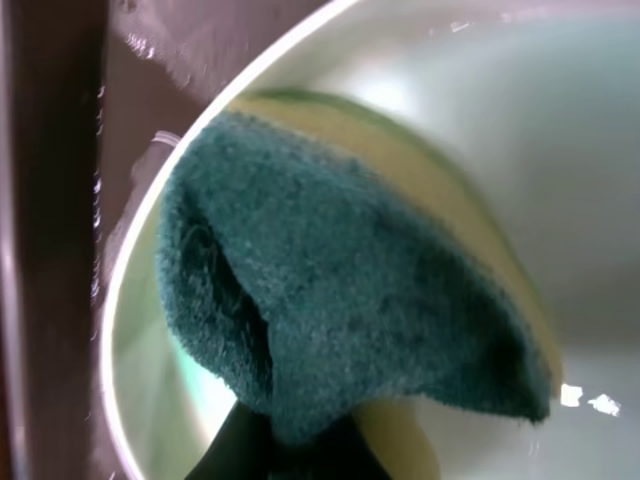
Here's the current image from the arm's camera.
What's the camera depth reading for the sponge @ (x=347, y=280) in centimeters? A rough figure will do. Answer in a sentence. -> I'd estimate 8 cm.
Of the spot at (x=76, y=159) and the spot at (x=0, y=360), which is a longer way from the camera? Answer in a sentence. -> The spot at (x=0, y=360) is deeper.
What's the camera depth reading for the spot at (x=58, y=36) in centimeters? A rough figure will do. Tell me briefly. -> Looks like 8 cm.
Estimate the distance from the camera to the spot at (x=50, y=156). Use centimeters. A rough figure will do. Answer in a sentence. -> The camera is 9 cm from the spot at (x=50, y=156).
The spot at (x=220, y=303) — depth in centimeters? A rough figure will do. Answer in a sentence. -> It's about 8 cm away.
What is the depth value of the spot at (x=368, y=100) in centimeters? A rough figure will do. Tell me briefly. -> Maybe 9 cm.
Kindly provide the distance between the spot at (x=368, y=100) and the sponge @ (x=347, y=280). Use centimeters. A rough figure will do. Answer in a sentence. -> I'd say 4 cm.
